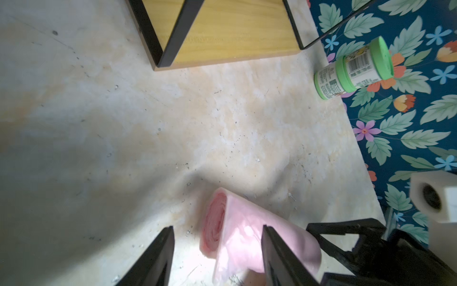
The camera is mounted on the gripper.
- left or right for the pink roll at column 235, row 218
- I'd say right.
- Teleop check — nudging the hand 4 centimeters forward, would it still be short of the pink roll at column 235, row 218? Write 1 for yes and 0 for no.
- 0
